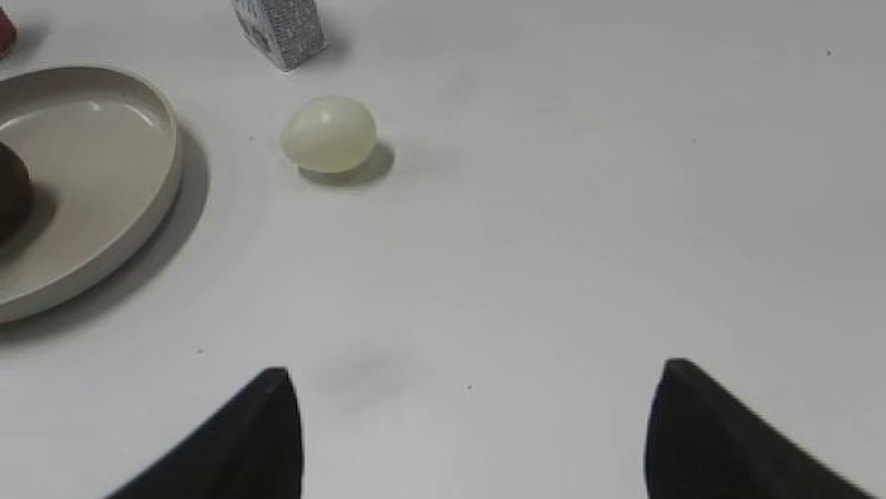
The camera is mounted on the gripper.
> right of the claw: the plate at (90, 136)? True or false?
false
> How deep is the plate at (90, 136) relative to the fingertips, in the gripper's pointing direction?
34.9 cm
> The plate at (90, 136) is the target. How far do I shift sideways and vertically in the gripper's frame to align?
22.6 cm to the left, then 3.8 cm down
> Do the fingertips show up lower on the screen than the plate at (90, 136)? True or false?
true
